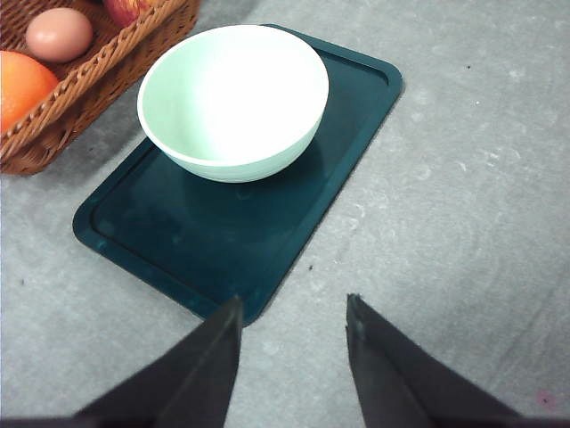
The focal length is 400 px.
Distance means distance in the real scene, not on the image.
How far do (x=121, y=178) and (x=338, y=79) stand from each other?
0.672ft

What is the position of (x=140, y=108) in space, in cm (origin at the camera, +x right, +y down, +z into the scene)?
(-10.4, -7.1, 27.7)

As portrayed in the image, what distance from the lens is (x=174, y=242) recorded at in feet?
0.962

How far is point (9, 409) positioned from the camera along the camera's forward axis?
247 mm

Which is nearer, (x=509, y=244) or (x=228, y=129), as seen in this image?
(x=509, y=244)

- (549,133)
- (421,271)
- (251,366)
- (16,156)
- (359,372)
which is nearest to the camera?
(359,372)

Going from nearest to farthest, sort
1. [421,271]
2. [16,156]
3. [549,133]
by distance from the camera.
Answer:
[421,271] < [16,156] < [549,133]

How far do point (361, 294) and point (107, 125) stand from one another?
0.858 feet

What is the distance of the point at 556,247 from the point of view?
279mm

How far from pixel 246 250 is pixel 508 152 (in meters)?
0.220

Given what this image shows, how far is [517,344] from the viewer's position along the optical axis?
0.250 meters

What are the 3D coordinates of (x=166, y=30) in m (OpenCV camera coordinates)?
(-0.115, -0.166, 0.370)

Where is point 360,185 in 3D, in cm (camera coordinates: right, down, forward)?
(5.3, -2.2, 31.3)

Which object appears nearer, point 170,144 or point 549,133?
point 170,144

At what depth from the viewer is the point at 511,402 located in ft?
0.772

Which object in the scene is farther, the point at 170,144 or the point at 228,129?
the point at 228,129

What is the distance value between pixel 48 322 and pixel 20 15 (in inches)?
12.38

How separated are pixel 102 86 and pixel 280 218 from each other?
19.0cm

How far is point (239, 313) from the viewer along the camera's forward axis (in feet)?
0.373

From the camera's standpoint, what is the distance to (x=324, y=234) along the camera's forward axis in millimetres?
294

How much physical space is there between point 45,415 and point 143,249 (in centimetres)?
11.6

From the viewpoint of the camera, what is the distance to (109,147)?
1.129ft

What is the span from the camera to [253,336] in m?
0.261
